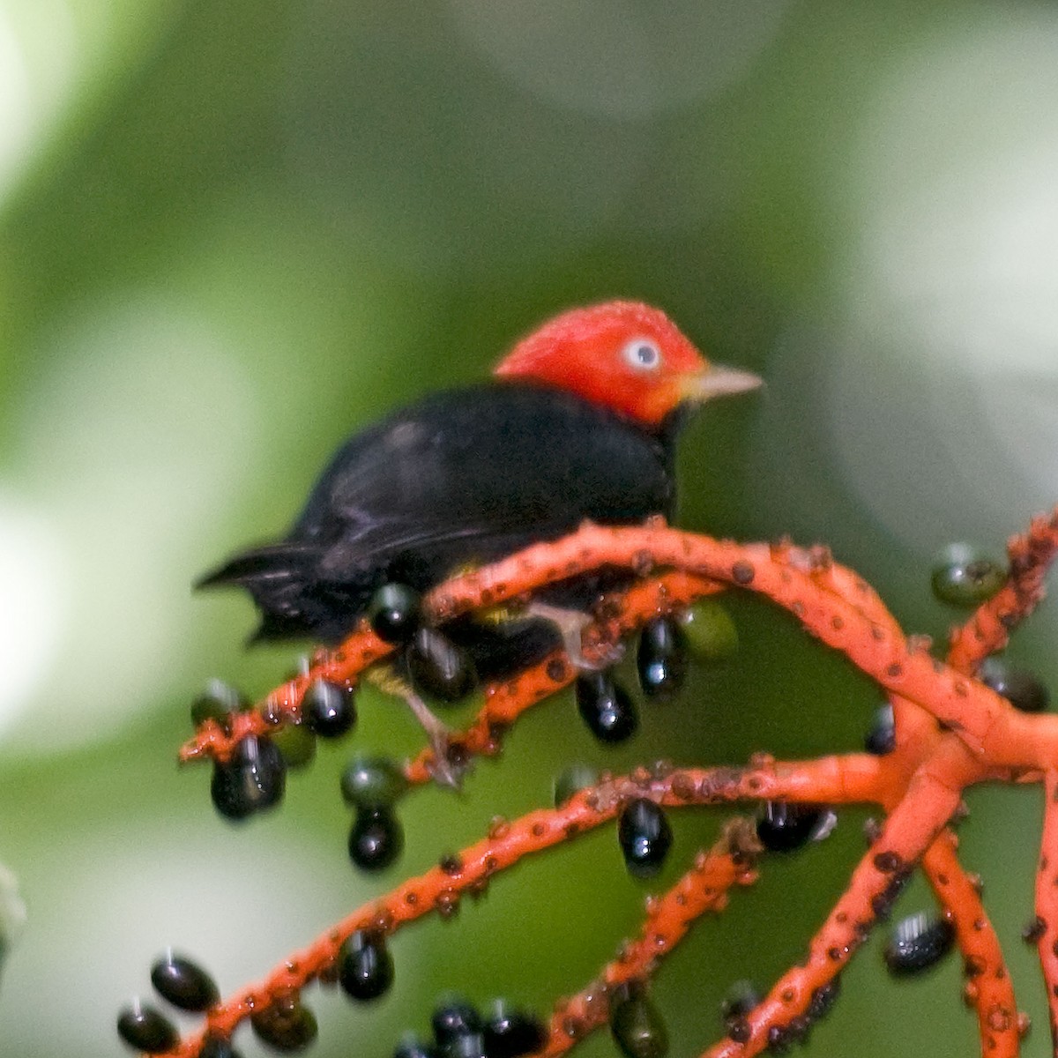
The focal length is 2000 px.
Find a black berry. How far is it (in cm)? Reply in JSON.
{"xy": [249, 778], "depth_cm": 29.9}
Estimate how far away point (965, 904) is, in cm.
29.3
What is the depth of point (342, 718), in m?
0.294
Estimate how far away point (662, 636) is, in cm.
29.9
